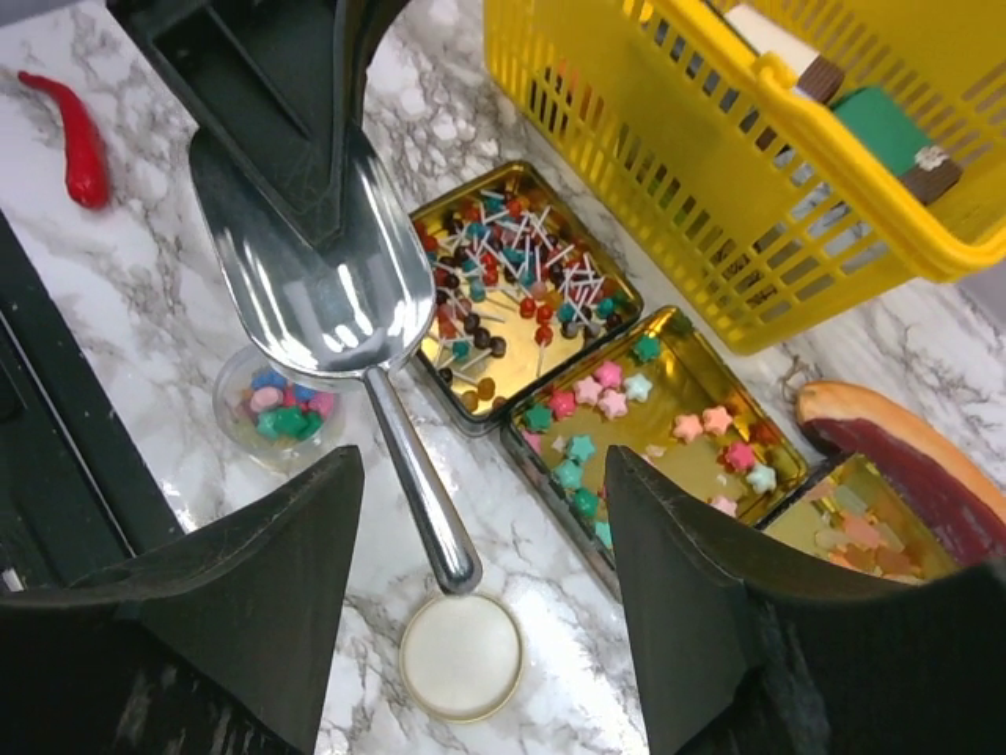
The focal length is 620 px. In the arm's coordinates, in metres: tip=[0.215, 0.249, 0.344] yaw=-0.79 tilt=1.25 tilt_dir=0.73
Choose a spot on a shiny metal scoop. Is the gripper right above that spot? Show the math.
Shiny metal scoop: at (337, 313)
Where the gripper would land: (433, 573)
Gap right in the picture ≈ -0.041 m
Gap up in the picture ≈ 0.050 m
Picture right, in the arm's axes = (cos(yaw), sin(yaw)) = (cos(-0.79), sin(-0.79)) = (0.704, -0.710)
Picture up, in the arm's axes = (-sin(yaw), cos(yaw)) = (0.710, 0.704)
Move = gap right · picture right + gap up · picture up = -0.041 · (0.704, -0.710) + 0.050 · (0.710, 0.704) = (0.007, 0.064) m
New position = tip + move = (0.215, 0.249) + (0.007, 0.064) = (0.222, 0.313) m
Length of the move = √(0.007² + 0.064²) = 0.064 m
Lined up (within 0.02 m)? 0.064 ≥ 0.02, so no
